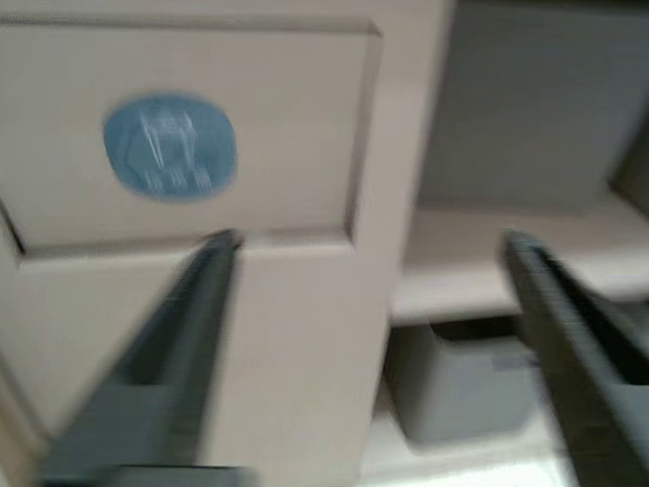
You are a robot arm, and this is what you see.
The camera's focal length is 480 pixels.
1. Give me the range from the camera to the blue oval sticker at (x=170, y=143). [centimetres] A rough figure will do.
38 centimetres
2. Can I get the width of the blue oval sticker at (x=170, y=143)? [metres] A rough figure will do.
0.10 metres
